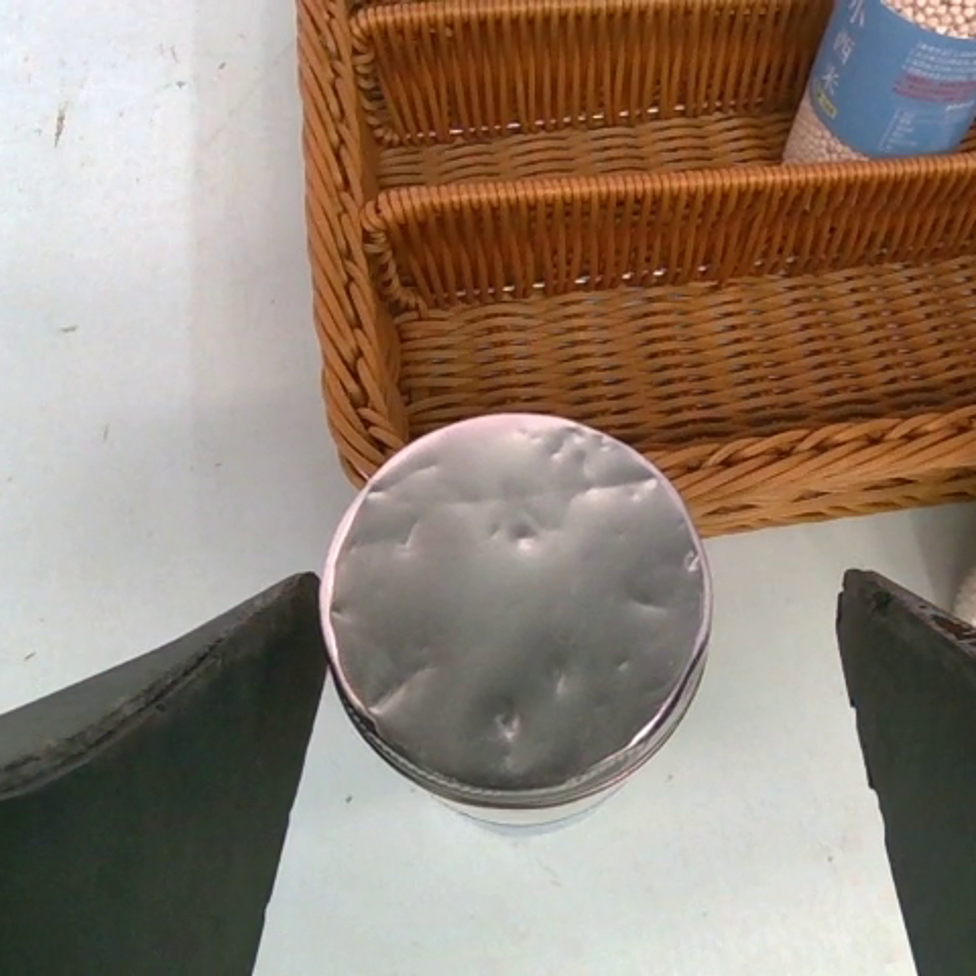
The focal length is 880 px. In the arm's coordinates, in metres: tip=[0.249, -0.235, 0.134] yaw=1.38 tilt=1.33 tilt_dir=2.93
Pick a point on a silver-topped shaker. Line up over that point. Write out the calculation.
Silver-topped shaker: pixel (519, 604)
Spot straight below the gripper: (583, 595)
Gap right in the picture ≈ -0.010 m
Gap up in the picture ≈ -0.009 m
Picture right, in the arm's axes = (cos(yaw), sin(yaw)) = (cos(1.38), sin(1.38)) = (0.190, 0.982)
Picture up, in the arm's axes = (-sin(yaw), cos(yaw)) = (-0.982, 0.190)
Move = gap right × picture right + gap up × picture up = -0.010 × (0.190, 0.982) + (-0.009) × (-0.982, 0.190) = (0.007, -0.012) m
New position = tip + move = (0.249, -0.235) + (0.007, -0.012) = (0.256, -0.247) m
Distance to move = √(0.007² + (-0.012)²) = 0.014 m
Lined up to begin with (within 0.02 m)? 0.014 < 0.02, so yes
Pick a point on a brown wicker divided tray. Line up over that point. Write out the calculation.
Brown wicker divided tray: pixel (889, 334)
Spot straight below the gripper: (583, 595)
Gap right in the picture ≈ 0.122 m
Gap up in the picture ≈ 0.144 m
Picture right, in the arm's axes = (cos(yaw), sin(yaw)) = (cos(1.38), sin(1.38)) = (0.190, 0.982)
Picture up, in the arm's axes = (-sin(yaw), cos(yaw)) = (-0.982, 0.190)
Move = gap right × picture right + gap up × picture up = 0.122 × (0.190, 0.982) + 0.144 × (-0.982, 0.190) = (-0.118, 0.147) m
New position = tip + move = (0.249, -0.235) + (-0.118, 0.147) = (0.131, -0.088) m
Distance to move = √((-0.118)² + 0.147²) = 0.189 m
Lined up to begin with (within 0.02 m)? 0.189 ≥ 0.02, so no
